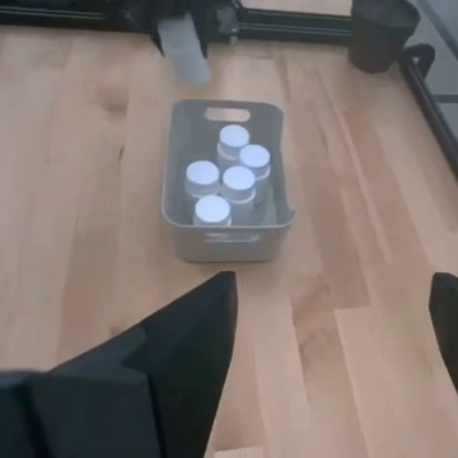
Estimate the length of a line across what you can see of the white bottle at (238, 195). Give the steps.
Physical span ≈ 3.7 cm
Opposite edges: (222, 195), (255, 195)
Span in pixels = 255 - 222 = 33 px
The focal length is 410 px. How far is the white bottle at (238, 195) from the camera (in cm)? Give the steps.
Distance from the camera = focal length × physical span / span in pixels = 410 × 3.7 / 33 = 46.0 cm
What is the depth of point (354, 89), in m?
0.716
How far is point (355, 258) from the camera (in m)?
0.513
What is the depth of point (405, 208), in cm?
57.5
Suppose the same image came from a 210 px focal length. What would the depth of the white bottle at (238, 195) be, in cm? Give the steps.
Distance from the camera = focal length × physical span / span in pixels = 210 × 3.7 / 33 = 23.5 cm
